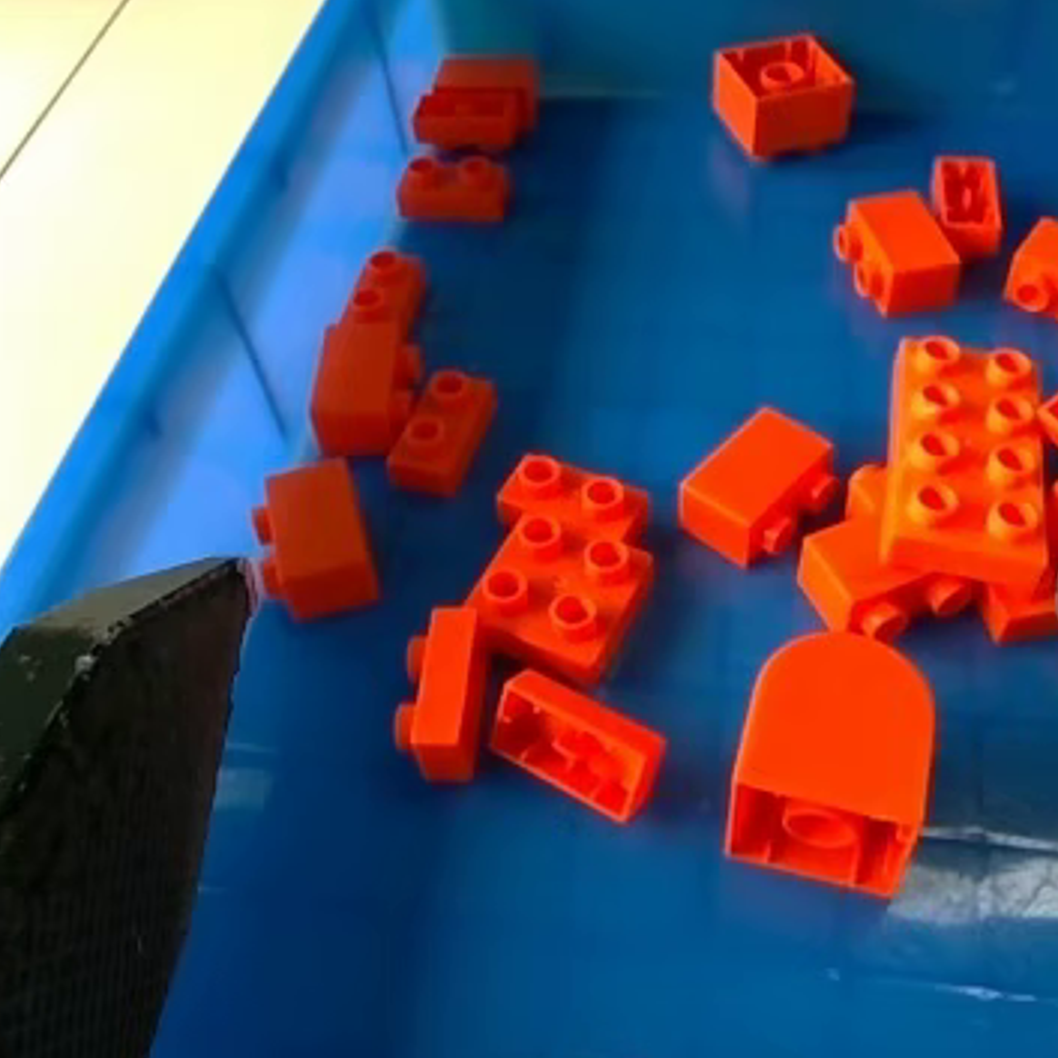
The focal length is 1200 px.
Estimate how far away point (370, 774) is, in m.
0.225
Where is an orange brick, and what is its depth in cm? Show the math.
Pixel: (966, 445)
Edge pixels: (888, 456), (1041, 464)
Size in pixels = sqrt((1041 - 888)^2 + (464 - 456)^2) = 153 px
Physical size: about 2.9 cm
Depth = focal length * physical size / size in pixels = 1200 * 2.9 / 153 = 22.7 cm
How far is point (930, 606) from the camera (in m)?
0.238
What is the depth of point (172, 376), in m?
0.222
